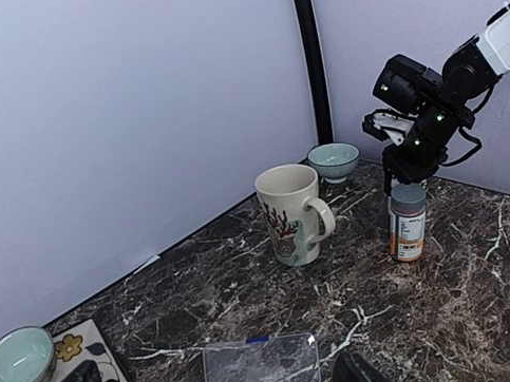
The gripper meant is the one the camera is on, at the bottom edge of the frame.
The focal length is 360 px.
Q: In the approach direction, what's the distance between the fingertips and the coral-patterned mug? Use a full sentence.
A: Depth-wise, along the approach, the coral-patterned mug lies in front of the fingers by 369 mm.
Q: How long is a straight line from the fingertips to the small bottle? Use a full sentence.
A: From the end effector fingertips to the small bottle it is 437 mm.
Q: To center the gripper on the coral-patterned mug, go left or right? Use a full sentence.
A: The lateral correction needed for the coral-patterned mug is to the right.
